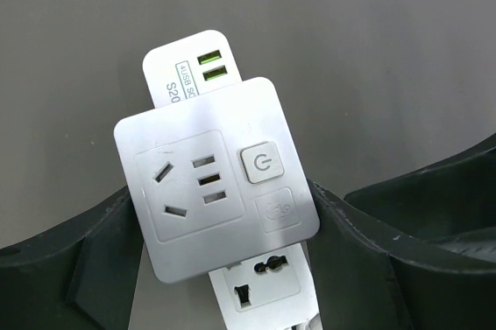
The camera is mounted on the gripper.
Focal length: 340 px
- If a claw at its widest opening fit the grey power button near (262, 159) with no room to spare, could it pick up the square white plug adapter near (219, 188)?
- No.
- Would the square white plug adapter near (219, 188) take up less room on the table than the grey power button near (262, 159)?
- No.
